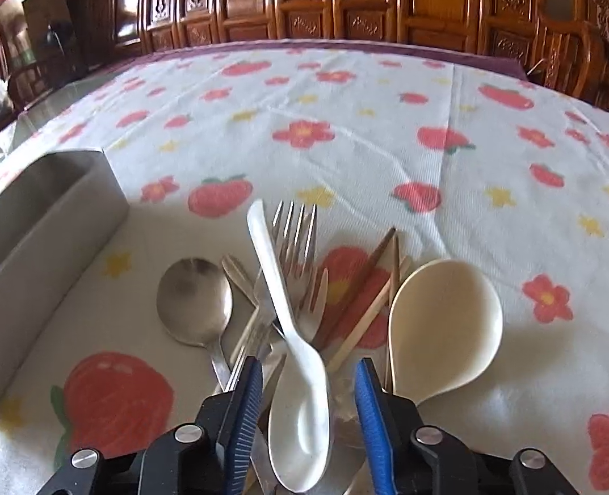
the metal spoon at pixel [196, 300] minus the big cream spoon at pixel [444, 326] depth ... 37 mm
estimated depth of the small white spoon at pixel [297, 354] ... 141 mm
the metal spoon at pixel [196, 300] distance from the small white spoon at pixel [297, 354] ... 73 mm
spatial distance point [55, 170] to the big cream spoon at pixel [444, 326] ... 336 mm
camera proximity point [602, 229] vs point [484, 407] ... point [484, 407]
farther object (point [529, 178] | point [193, 130]) ... point [193, 130]
point [563, 369] vs point [55, 170] closest ... point [563, 369]
